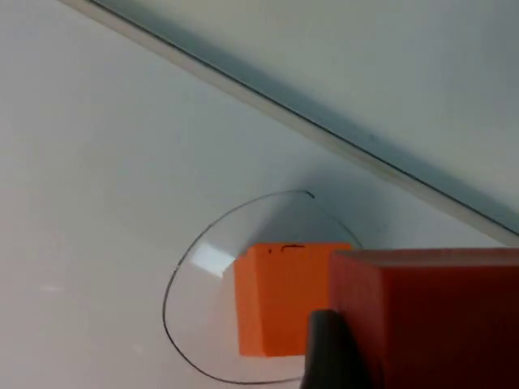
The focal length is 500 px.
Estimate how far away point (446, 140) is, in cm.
33.6
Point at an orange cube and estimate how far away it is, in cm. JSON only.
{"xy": [280, 277], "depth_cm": 22.4}
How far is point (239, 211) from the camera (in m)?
0.29
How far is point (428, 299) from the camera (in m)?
0.09
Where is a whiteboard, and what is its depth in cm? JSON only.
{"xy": [126, 153], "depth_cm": 28.5}
